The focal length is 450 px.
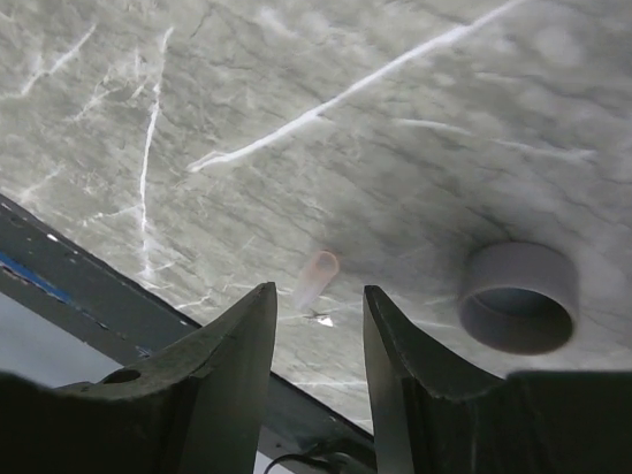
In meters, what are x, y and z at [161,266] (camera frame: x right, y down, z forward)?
(-0.072, 0.014, 0.213)

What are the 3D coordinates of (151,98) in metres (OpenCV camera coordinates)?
(-0.051, -0.043, 0.141)

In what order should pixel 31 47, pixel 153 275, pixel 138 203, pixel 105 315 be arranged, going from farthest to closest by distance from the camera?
1. pixel 105 315
2. pixel 153 275
3. pixel 138 203
4. pixel 31 47

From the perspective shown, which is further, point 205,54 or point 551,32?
point 205,54

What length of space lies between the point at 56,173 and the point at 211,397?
0.508 ft

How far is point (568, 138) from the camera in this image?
99 mm

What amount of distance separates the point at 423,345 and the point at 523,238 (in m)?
0.052

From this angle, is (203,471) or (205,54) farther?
(205,54)

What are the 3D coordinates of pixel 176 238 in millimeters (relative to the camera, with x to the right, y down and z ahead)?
(-58, 1, 191)

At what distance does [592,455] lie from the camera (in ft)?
0.095

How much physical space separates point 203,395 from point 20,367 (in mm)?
502

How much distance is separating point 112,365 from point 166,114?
26.1 cm

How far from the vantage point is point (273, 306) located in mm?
149

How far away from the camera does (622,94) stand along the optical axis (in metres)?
0.089

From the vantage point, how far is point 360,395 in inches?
8.90

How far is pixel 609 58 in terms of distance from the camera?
0.085 metres

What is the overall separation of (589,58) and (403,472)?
0.084m

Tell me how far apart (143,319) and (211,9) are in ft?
0.634

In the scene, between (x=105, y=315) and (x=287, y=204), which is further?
(x=105, y=315)

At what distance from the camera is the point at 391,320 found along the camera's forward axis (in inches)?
4.21

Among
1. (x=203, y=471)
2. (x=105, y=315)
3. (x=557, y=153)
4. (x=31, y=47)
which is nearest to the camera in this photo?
(x=203, y=471)

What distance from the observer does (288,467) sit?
1.173 ft

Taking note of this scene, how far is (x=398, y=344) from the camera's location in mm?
92
